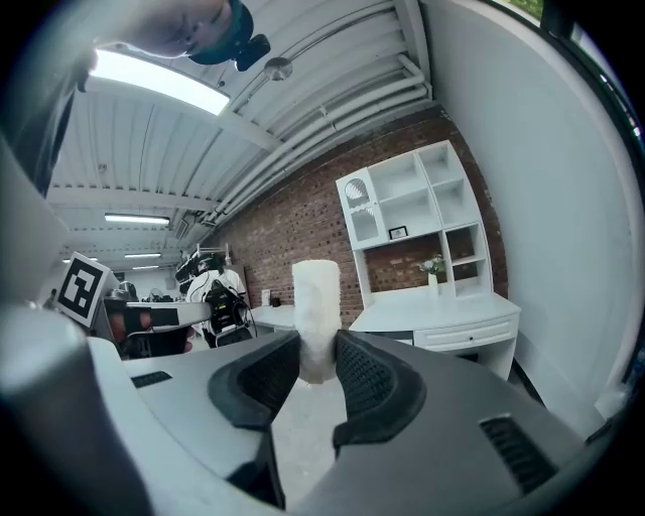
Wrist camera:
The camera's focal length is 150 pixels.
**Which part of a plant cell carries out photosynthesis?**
The chloroplast

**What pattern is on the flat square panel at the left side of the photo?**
It has a blocky black-and-white marker pattern with a white border.

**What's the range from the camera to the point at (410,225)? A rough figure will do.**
Its depth is about 1.2 meters.

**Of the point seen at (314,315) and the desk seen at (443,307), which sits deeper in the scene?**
The desk is the more distant one.

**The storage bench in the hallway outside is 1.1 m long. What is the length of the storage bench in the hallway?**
The storage bench is 1.1 m long.

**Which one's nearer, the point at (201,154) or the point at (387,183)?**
The point at (387,183) is closest.

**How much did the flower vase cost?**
Can't tell from the photo.

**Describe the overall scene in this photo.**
A wide-angle view looks out past dark gripper jaws into an indoor room with a white ceiling, pipes and strip lights. White furniture with shelves and a drawer stands near a wall, and equipment is visible in the background on the left.

